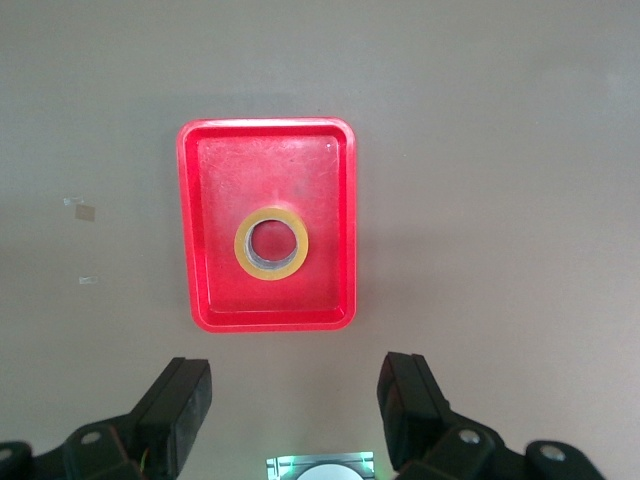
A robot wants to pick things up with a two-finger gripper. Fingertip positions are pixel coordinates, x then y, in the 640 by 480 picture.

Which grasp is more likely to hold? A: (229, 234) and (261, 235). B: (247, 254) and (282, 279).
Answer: A

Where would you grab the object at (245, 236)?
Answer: [[287, 247], [310, 258]]

